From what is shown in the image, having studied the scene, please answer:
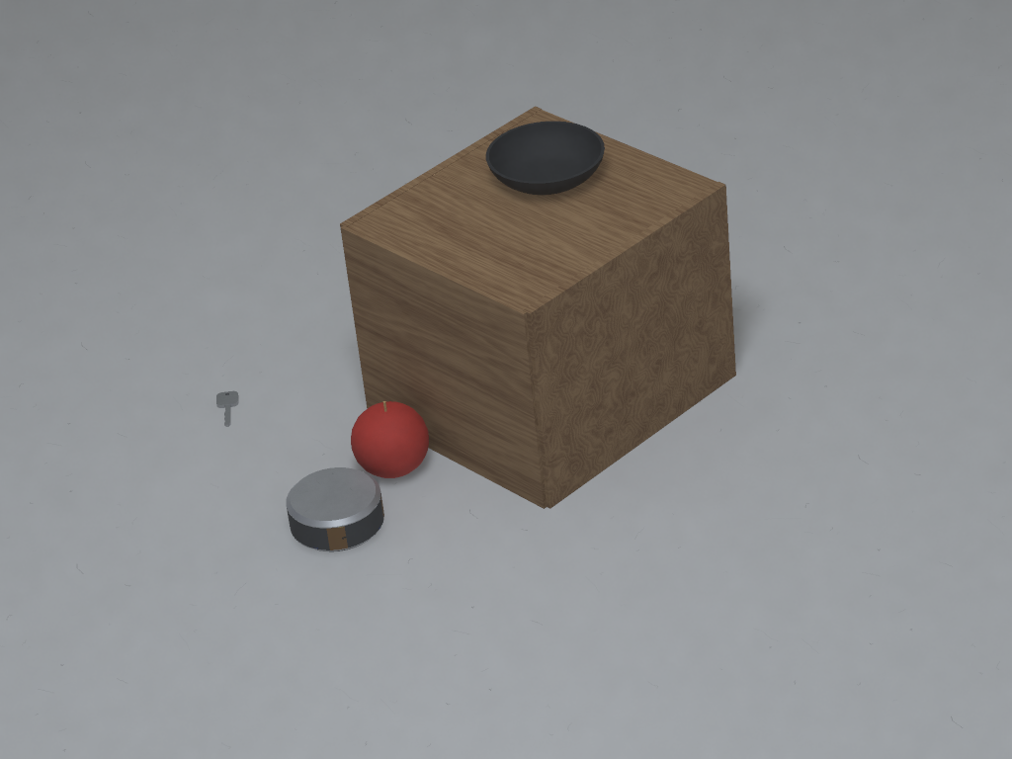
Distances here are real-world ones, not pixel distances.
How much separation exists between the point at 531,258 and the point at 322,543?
31.1 cm

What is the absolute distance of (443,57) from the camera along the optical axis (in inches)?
127.22

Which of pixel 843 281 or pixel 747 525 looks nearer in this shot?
pixel 747 525

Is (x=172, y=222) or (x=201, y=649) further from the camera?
(x=172, y=222)

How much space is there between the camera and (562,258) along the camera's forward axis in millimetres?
2486

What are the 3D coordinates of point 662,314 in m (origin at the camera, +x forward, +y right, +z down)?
(2.560, 0.141, -0.058)

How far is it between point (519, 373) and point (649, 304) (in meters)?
0.151

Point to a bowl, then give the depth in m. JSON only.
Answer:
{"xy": [546, 156], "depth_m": 2.617}

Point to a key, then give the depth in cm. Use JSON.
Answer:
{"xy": [227, 403], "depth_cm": 271.3}

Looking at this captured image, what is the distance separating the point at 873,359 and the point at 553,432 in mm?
358

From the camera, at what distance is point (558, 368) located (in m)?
2.477

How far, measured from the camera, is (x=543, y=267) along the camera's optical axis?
2.477 m

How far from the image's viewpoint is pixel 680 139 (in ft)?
9.969

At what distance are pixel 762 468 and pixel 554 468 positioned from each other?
0.191m

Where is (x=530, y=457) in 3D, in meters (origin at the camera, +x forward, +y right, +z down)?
(2.519, 0.021, 0.069)

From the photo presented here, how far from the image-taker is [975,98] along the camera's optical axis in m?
3.053

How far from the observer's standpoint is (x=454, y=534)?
2525 millimetres

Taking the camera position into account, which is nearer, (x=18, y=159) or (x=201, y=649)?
(x=201, y=649)

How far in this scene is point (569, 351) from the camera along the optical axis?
8.134 feet
